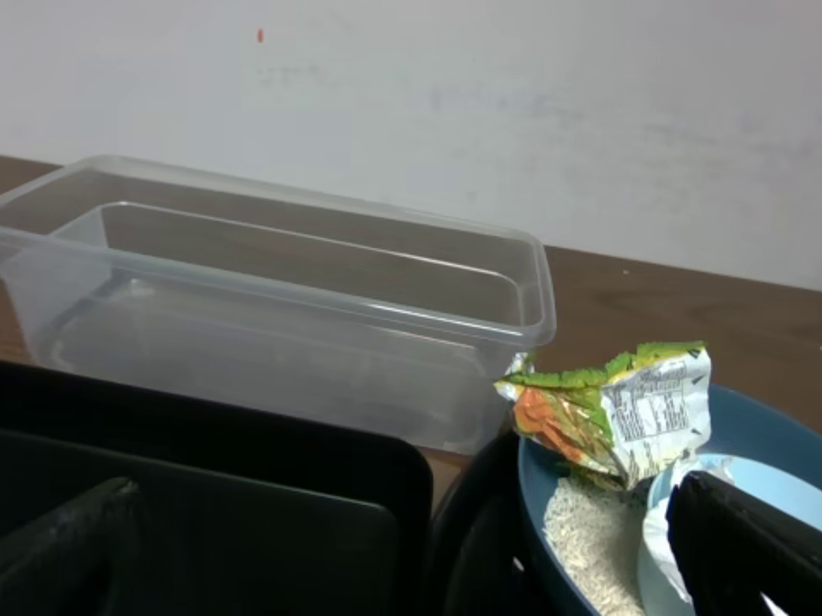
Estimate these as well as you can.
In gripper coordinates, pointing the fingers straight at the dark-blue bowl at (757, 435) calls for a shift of 0.21 m to the right and 0.14 m down.
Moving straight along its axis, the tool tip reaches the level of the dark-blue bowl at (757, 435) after 0.19 m.
